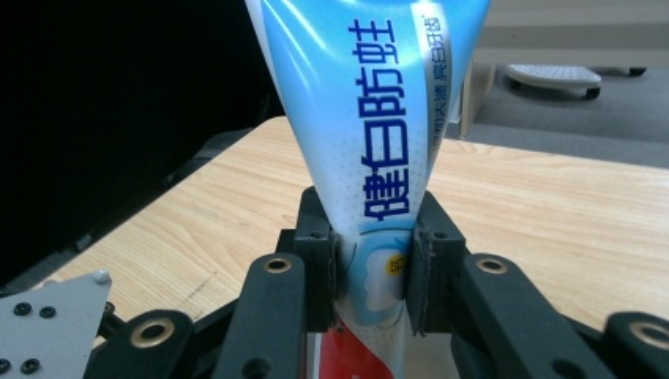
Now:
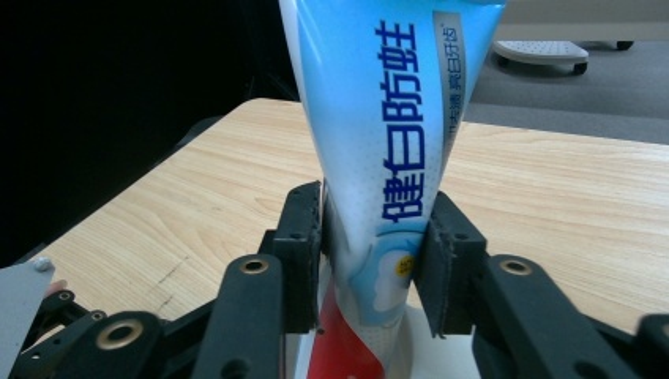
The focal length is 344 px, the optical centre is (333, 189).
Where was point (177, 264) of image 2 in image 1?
[206, 279]
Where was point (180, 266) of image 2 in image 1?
[209, 280]
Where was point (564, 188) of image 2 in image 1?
[594, 215]
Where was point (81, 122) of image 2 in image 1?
[101, 134]
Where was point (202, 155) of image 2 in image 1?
[228, 171]
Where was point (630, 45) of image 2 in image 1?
[643, 71]
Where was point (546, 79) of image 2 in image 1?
[559, 103]
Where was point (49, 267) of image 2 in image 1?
[107, 280]
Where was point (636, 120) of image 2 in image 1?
[652, 146]
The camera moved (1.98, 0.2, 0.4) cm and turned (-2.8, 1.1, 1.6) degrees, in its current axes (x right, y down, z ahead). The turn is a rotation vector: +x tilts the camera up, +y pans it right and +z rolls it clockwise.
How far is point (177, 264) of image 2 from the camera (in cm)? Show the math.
Same point in image 1: (206, 279)
Lens distortion: small
Corrected for the turn = (206, 279) rotated by (2.8, -1.1, -1.6) degrees = (202, 265)
Parallax in x = 202 - 177 = 25 px
Pixels from centre = 202 - 333 = -131 px
Depth = (focal length * move right - pixels from centre * move ahead) / parallax = (344 * 1.98 - (-131) * 0.4) / 25 = (681.12 - (-52.4)) / 25 = 733.52 / 25 = 29.3 cm
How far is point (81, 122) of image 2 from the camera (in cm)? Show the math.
Same point in image 1: (101, 134)
Lens distortion: small
Corrected for the turn = (101, 134) rotated by (2.8, -1.1, -1.6) degrees = (87, 123)
Parallax in x = 87 - 81 = 6 px, too small to triangulate
Depth ≈ 117.3 cm
